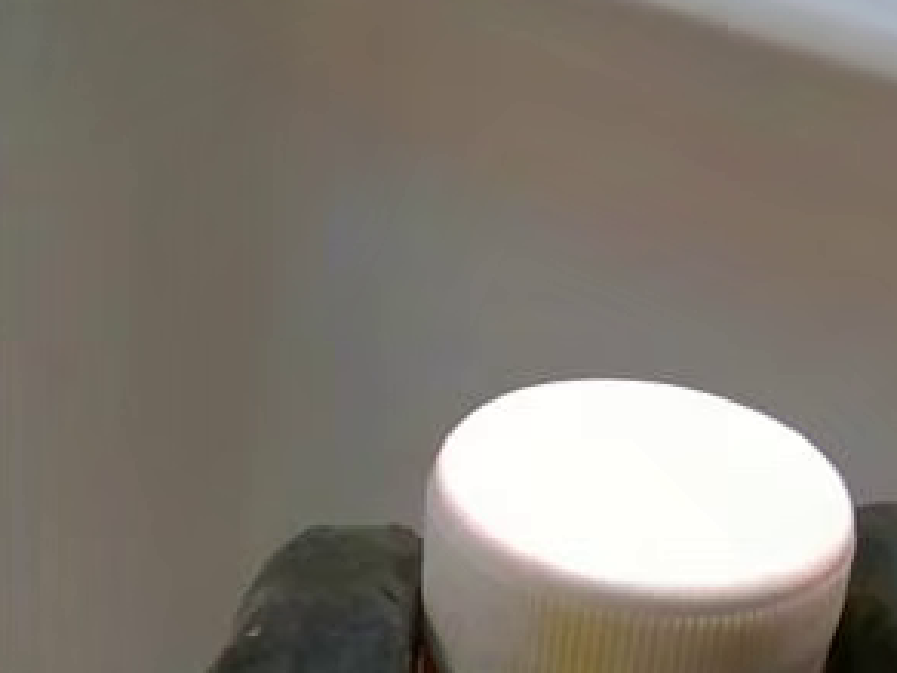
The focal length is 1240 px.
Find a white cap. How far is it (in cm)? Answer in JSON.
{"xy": [637, 542], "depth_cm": 7.4}
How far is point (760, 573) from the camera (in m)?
0.07
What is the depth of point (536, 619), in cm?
7.2
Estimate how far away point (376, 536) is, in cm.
8.5
